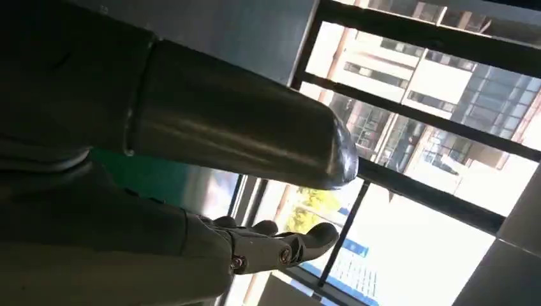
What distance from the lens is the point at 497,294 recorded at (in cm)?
138.9

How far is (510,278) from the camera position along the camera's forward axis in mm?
1363

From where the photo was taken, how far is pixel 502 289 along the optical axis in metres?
1.379

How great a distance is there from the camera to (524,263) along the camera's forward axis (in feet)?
4.381

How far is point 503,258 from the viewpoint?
54.09 inches

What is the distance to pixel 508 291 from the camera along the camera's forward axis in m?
1.368
